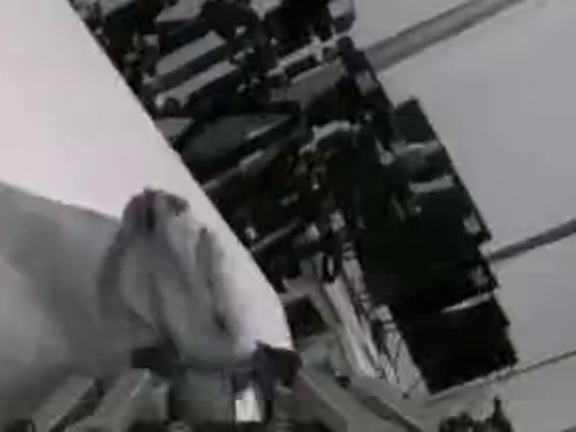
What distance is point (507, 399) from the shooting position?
3947 mm

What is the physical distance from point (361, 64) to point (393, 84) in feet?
2.073

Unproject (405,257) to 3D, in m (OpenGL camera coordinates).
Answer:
(0.310, -0.113, -1.882)

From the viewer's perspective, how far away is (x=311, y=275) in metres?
1.717

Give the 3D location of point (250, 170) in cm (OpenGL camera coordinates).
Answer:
(-8.8, 10.0, -144.6)

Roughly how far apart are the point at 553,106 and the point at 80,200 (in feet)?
7.347

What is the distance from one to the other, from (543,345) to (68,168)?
3.540 metres

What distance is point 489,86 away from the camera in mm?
2223

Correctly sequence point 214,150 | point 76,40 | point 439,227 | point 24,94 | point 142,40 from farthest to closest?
1. point 439,227
2. point 214,150
3. point 142,40
4. point 76,40
5. point 24,94

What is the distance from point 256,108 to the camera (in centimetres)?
153.1

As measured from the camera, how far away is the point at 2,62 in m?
0.378

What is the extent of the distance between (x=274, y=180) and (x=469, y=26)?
2.908 feet

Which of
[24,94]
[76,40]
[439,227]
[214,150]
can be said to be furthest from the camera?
[439,227]

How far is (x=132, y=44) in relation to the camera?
114.2 cm

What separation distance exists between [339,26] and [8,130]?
1092 millimetres

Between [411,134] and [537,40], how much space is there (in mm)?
477

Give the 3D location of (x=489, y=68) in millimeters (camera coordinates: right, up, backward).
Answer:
(612, 461, -2165)

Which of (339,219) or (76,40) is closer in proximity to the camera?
(76,40)

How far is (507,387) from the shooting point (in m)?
3.827

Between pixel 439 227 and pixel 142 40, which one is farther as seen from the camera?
pixel 439 227

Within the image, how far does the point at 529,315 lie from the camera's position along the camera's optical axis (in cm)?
332.6

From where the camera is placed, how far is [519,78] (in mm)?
2230
